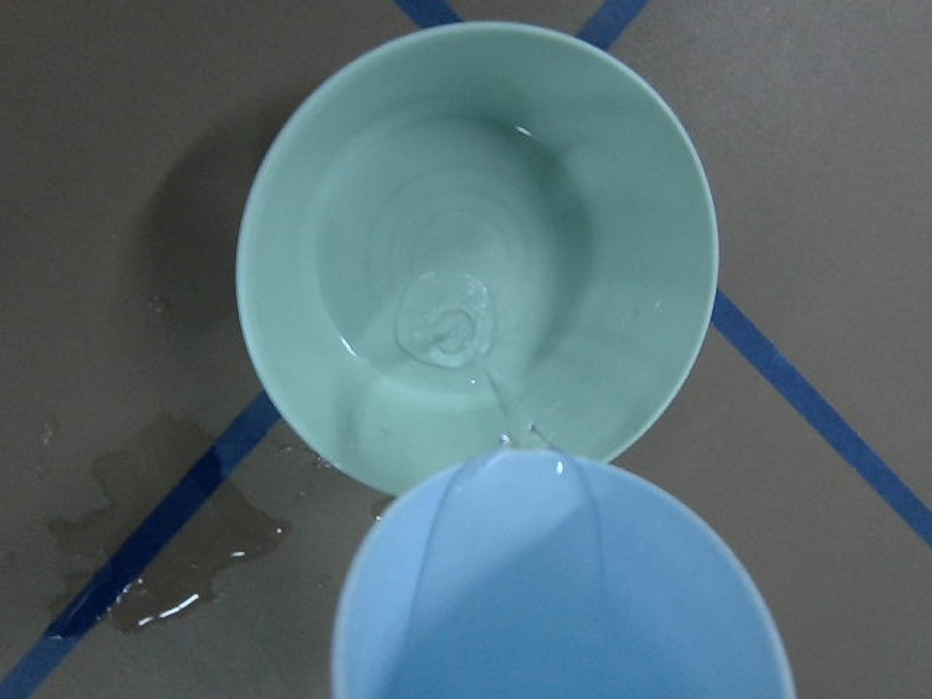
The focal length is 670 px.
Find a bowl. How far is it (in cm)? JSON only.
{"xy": [476, 258], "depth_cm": 20.3}
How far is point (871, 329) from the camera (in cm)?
24.1
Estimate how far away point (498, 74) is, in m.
0.168
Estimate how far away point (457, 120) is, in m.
0.188
